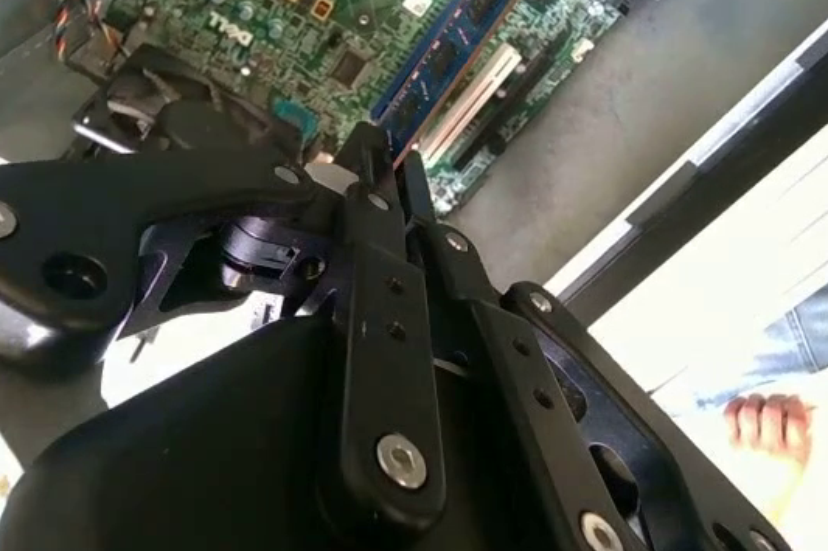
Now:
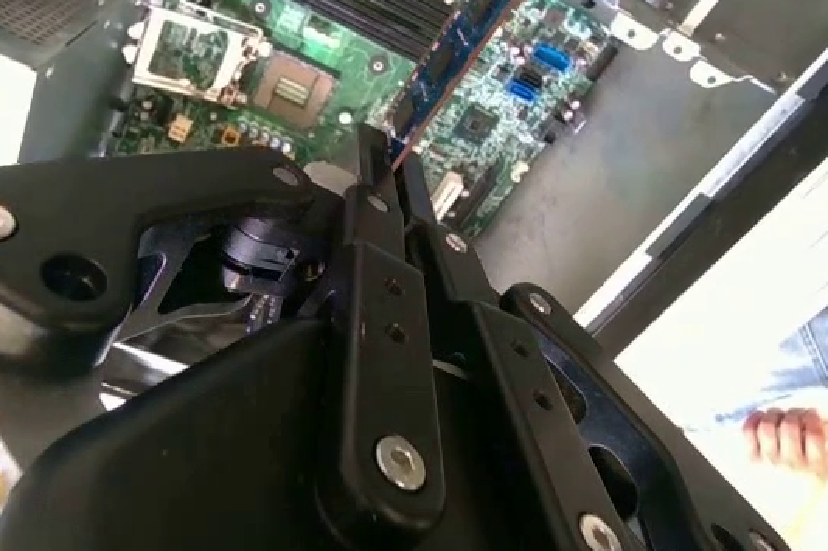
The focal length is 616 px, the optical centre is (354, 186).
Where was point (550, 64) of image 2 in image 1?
out of view
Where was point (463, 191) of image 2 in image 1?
[519, 65]
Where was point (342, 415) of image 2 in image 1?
on the gripper
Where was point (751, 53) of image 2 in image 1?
out of view
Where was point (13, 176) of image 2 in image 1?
on the gripper
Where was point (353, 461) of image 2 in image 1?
on the gripper
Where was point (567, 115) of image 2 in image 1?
out of view
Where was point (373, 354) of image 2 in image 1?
on the gripper
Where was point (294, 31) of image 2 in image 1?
out of view
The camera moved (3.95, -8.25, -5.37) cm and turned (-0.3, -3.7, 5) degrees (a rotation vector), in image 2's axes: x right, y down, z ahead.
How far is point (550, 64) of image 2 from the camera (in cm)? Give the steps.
In image 1: out of view, so can't triangulate
Depth by eye ≈ 35.6 cm
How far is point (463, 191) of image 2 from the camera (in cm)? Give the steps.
In image 1: (519, 65)
Lens distortion: small
Without the rotation = (519, 65) rotated by (0.3, 3.7, -5) degrees = (551, 43)
Shift in y = 43 - 191 = -148 px
Pixels from centre = 43 - 186 = -143 px
Depth = (focal length * move down - pixels from centre * move ahead) / shift = (616 * (-8.25) - (-143) * (-5.37)) / (-148) = (-5082 - 767.91) / (-148) = -5849.91 / (-148) = 39.5 cm
